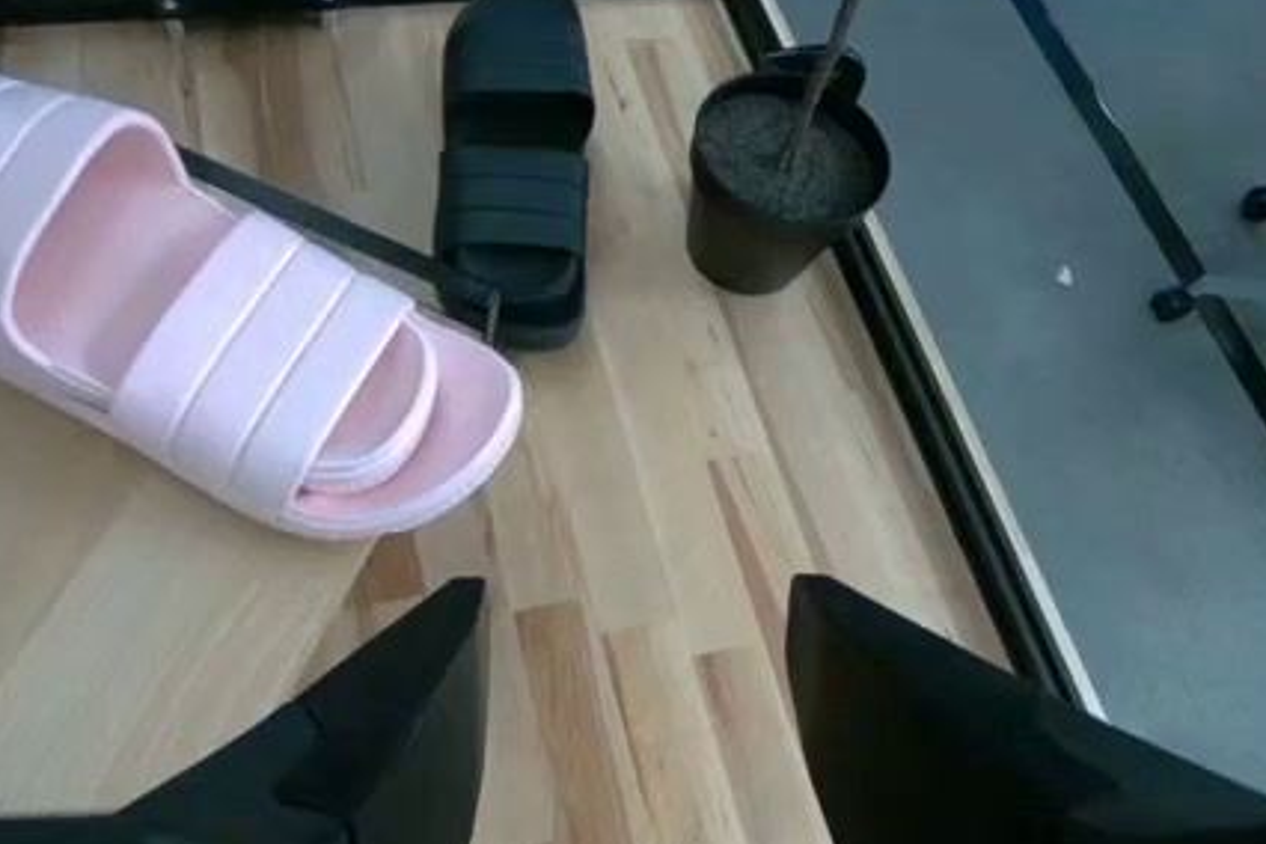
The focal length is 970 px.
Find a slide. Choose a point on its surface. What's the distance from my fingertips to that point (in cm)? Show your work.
Where the fingertips would meet: pixel (652, 615), depth ~ 10.9 cm
Slide: pixel (156, 268), depth ~ 35.3 cm
Ahead = object depth - fingertip depth = 35.3 - 10.9 = 24.4 cm
Right of the fingertips ~ -15.9 cm
Down from the fingertips ~ -8.5 cm
Straight-line distance = sqrt(ahead**2 + right**2 + down**2) = sqrt(24.4**2 + (-15.9)**2 + (-8.5)**2) = 30.3 cm
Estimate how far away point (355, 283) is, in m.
0.359
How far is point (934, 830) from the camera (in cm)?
7.4
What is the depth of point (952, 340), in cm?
179.9
